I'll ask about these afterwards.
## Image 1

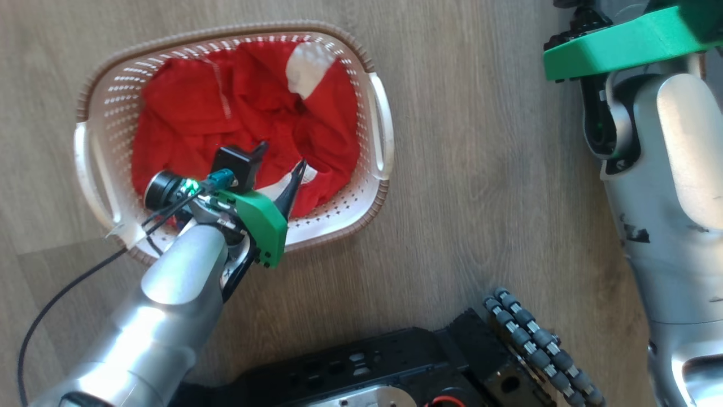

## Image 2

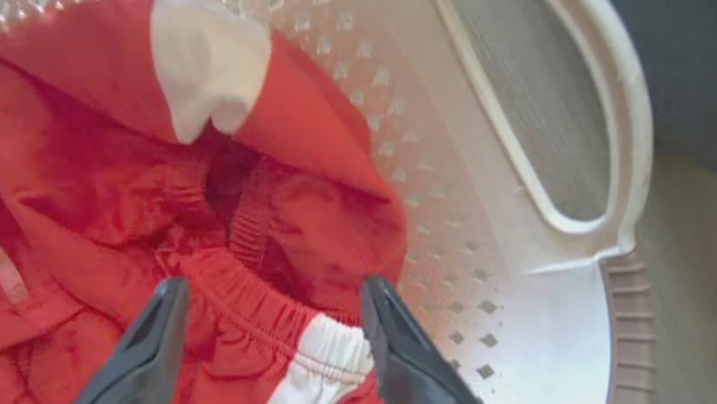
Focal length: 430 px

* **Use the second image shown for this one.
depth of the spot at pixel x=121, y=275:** 14 cm
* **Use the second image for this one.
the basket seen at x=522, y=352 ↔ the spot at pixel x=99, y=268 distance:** 15 cm
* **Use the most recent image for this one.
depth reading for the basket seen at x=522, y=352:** 16 cm
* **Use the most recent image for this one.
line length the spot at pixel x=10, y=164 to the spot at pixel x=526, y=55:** 42 cm
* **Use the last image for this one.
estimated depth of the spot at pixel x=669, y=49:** 35 cm
